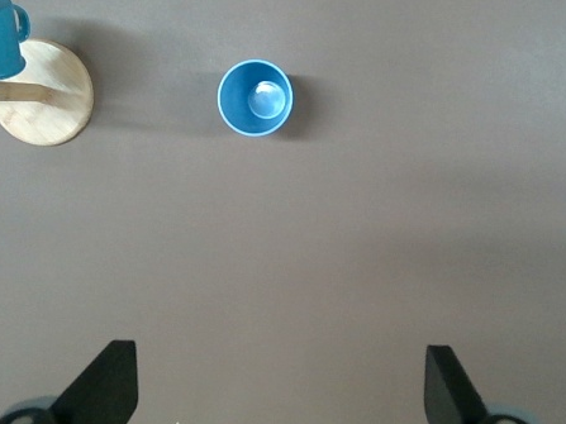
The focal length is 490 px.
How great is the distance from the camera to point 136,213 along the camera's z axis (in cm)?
65.2

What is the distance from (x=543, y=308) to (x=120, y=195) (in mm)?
577

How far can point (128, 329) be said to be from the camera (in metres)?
0.689

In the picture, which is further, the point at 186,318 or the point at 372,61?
the point at 186,318

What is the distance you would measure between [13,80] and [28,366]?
1.282 feet

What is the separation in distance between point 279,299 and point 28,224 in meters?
0.346

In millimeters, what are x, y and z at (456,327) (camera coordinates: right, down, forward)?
(233, 154, 652)

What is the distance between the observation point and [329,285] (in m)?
0.653

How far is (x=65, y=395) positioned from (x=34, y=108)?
0.585 m

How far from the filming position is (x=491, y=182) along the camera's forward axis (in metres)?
0.607

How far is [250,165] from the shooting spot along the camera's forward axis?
24.67 inches

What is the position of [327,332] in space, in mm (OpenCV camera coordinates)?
(61, 161, 668)

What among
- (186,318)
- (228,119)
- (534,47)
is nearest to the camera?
(228,119)

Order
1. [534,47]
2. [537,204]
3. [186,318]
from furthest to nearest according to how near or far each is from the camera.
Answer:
[186,318], [537,204], [534,47]

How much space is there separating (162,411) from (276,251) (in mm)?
288

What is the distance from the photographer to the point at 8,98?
55.4 centimetres

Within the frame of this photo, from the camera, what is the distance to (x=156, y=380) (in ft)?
2.306

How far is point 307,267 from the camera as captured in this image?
25.60 inches

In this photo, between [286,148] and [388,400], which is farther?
[388,400]

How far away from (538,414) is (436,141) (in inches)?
16.15

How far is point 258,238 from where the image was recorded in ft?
2.121

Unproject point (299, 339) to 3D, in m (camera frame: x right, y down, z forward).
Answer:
(0.023, 0.172, 0.673)

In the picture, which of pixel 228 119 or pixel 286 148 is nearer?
pixel 228 119
